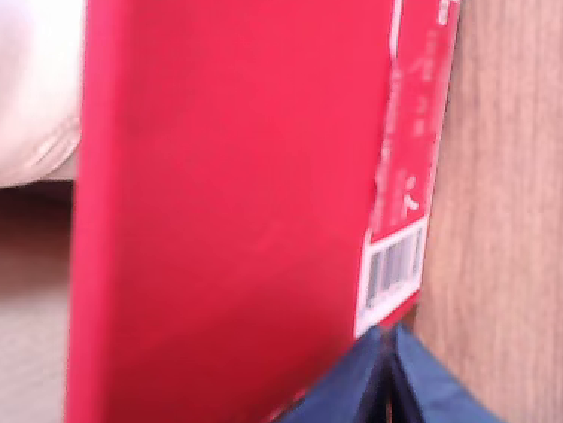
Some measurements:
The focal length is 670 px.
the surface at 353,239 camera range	12.0cm
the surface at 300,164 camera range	9.7cm
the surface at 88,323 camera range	6.9cm
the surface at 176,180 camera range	7.4cm
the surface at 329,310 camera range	11.5cm
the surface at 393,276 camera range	14.4cm
